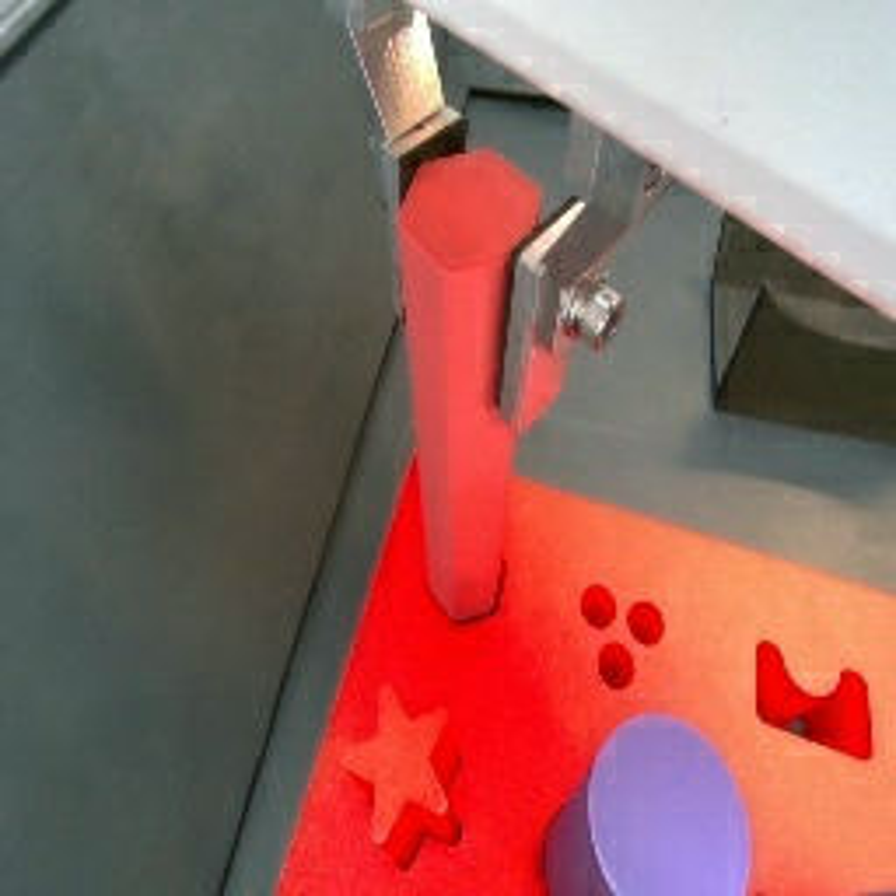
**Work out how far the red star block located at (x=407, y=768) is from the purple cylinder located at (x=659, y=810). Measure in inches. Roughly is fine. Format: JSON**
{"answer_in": 3}

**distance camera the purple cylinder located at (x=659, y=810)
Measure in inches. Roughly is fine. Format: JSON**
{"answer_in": 4}

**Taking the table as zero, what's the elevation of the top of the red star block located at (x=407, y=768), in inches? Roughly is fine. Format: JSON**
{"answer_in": 4}

